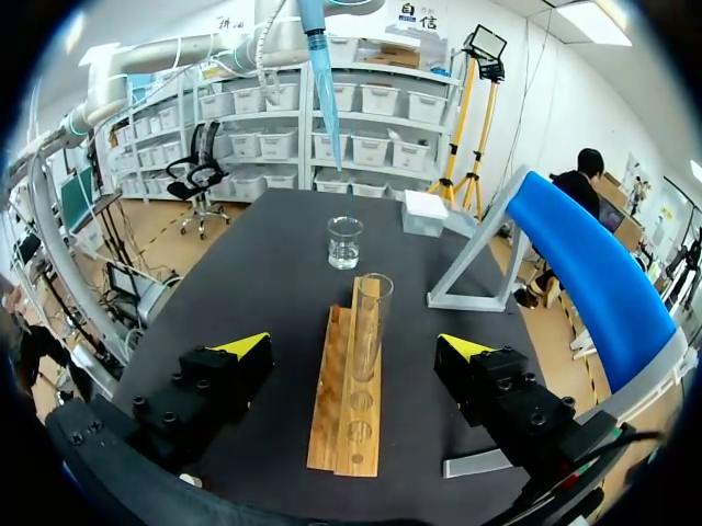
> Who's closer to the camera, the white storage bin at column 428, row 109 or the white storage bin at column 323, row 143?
The white storage bin at column 428, row 109
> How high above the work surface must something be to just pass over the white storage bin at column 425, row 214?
6.7cm
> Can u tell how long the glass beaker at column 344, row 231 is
10.0cm
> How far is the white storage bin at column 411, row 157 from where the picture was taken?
167.3cm
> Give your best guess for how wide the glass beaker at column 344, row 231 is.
4.9cm
